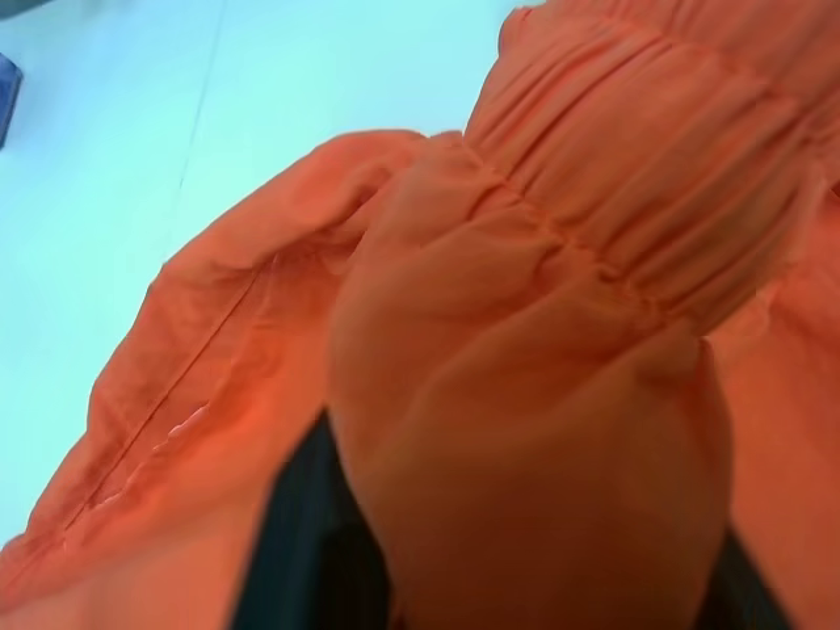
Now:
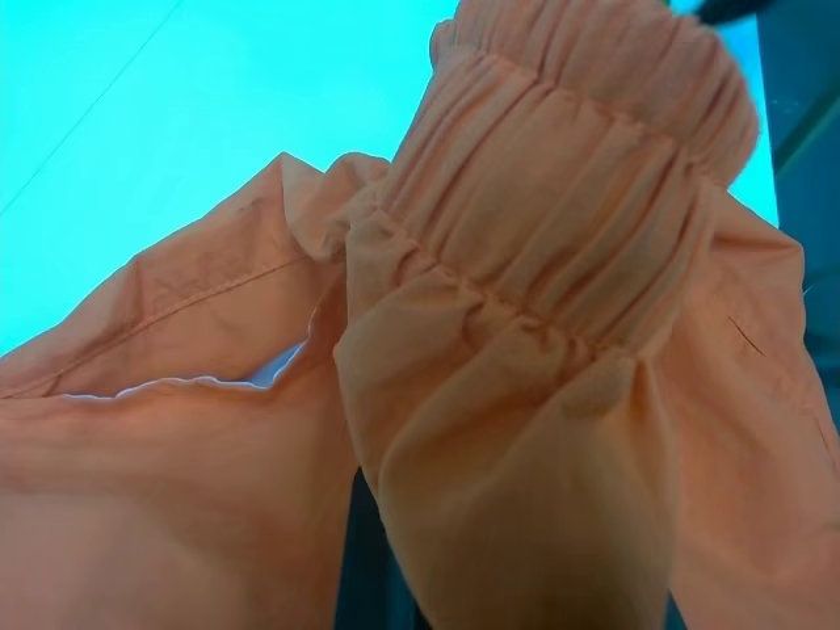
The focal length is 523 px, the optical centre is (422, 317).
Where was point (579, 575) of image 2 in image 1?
on the gripper
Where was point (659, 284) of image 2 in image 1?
moved
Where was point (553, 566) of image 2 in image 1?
on the gripper
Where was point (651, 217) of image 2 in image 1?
moved
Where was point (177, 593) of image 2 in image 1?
out of view
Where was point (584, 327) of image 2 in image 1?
moved
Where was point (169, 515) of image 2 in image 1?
out of view
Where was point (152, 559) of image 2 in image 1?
out of view
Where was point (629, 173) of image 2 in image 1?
moved
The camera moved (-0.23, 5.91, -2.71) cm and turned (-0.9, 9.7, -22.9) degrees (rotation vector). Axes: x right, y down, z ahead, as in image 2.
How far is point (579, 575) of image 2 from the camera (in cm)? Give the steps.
Same point in image 1: it moves with the camera, so can't triangulate
Depth ≈ 7.1 cm
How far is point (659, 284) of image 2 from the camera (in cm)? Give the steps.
Same point in image 1: it moved, so can't triangulate
Depth ≈ 8.0 cm
